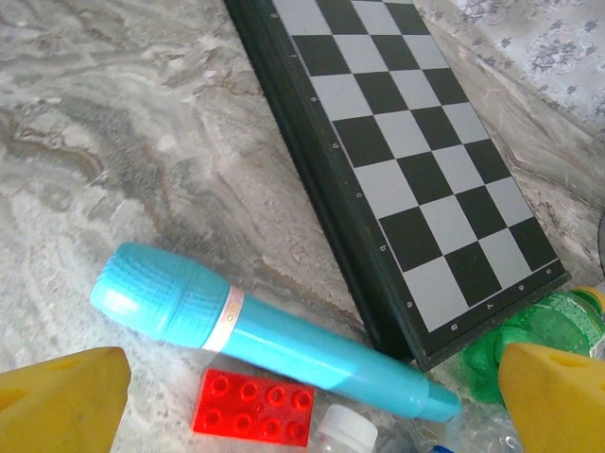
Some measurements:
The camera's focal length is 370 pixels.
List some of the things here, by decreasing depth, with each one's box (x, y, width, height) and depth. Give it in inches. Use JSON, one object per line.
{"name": "folding chess board", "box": [226, 0, 342, 369], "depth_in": 10.3}
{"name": "green plastic bottle", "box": [460, 285, 145, 119], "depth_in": 10.3}
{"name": "clear plastic bottle", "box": [434, 403, 89, 50], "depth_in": 9.5}
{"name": "clear plastic bottle", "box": [308, 405, 69, 48], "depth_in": 7.8}
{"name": "red toy brick", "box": [192, 369, 123, 77], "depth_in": 7.7}
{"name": "blue toy microphone", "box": [92, 243, 369, 179], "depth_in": 7.0}

